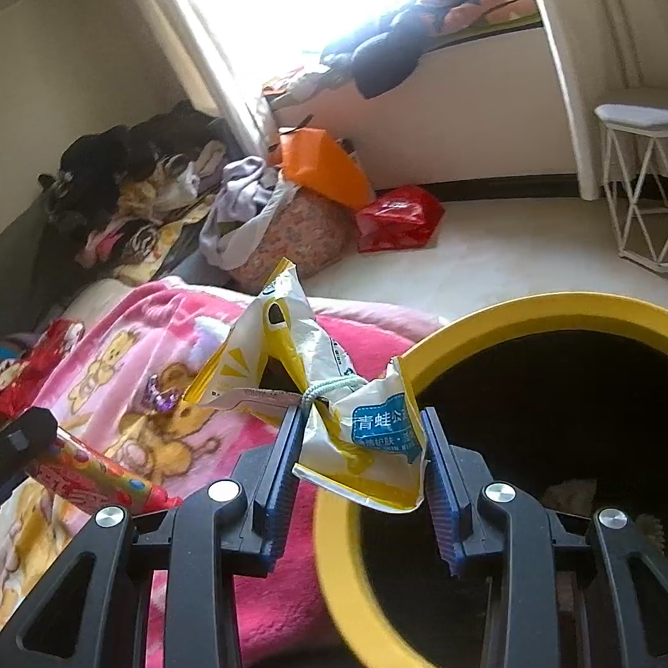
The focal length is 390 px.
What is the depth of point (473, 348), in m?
0.27
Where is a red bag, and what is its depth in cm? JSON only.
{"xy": [396, 218], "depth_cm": 145.8}
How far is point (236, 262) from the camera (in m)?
1.53
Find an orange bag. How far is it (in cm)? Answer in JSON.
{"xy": [324, 168], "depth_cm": 145.7}
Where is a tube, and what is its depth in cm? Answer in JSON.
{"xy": [101, 483], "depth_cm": 13.6}
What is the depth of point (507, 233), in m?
1.27
